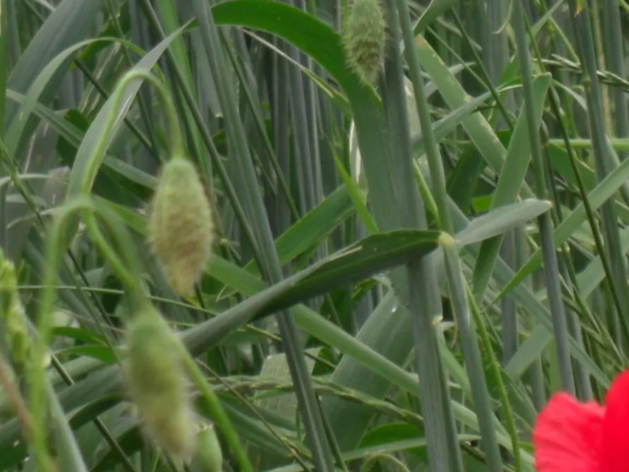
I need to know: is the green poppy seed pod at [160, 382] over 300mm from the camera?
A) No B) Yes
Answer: B
